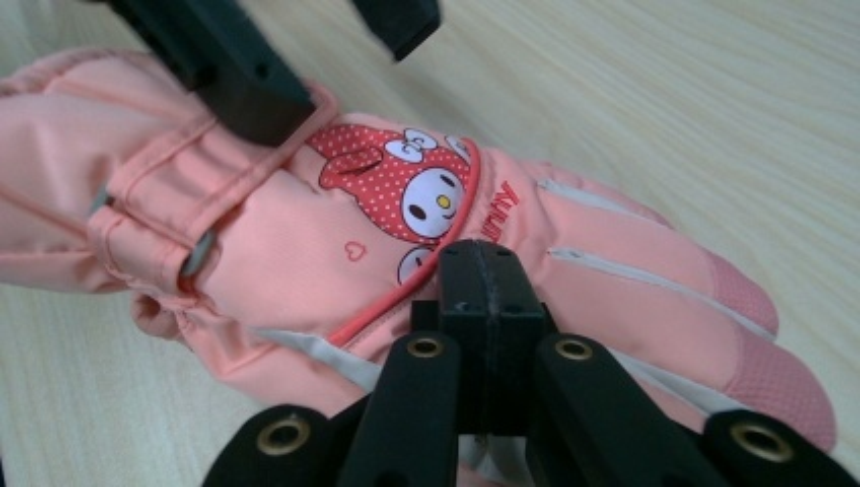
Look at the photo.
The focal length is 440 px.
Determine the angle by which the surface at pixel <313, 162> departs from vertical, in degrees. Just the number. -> 75
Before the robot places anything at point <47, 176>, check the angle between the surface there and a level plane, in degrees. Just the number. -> 40
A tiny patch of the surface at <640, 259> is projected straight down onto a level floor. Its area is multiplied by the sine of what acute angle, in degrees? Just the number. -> 84
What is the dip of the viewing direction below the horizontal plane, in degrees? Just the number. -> 59
